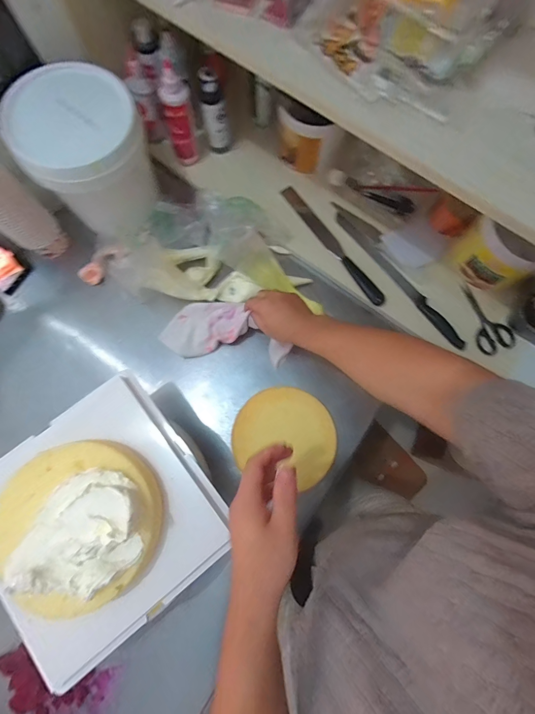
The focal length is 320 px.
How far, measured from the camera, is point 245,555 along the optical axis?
0.931 ft

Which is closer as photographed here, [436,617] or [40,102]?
[436,617]

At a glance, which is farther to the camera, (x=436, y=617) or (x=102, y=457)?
(x=102, y=457)

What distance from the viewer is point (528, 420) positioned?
245 millimetres

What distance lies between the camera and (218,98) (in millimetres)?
590

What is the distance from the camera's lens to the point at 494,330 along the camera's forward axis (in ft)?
2.049

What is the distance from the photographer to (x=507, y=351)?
61.3cm

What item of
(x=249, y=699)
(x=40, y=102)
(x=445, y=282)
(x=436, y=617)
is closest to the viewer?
(x=436, y=617)

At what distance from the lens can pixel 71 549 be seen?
34.6 centimetres

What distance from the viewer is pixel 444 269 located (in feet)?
2.107

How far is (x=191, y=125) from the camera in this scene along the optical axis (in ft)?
2.032

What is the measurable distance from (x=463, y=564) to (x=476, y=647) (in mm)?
53

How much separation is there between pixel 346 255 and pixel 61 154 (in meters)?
0.514

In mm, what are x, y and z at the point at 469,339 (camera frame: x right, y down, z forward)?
(384, -33, 609)

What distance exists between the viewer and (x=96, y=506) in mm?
357

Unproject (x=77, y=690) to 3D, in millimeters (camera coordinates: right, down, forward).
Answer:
(-285, 500, 480)

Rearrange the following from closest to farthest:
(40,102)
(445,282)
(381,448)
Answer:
(40,102)
(445,282)
(381,448)

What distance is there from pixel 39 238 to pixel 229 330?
39.8cm

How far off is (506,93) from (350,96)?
20.4 centimetres

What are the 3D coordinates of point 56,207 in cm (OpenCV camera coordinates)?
(-40.7, -28.8, 61.6)

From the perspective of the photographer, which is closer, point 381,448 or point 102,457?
point 102,457

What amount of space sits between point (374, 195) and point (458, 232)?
0.181 meters

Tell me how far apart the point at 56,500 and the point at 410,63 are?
2.244ft
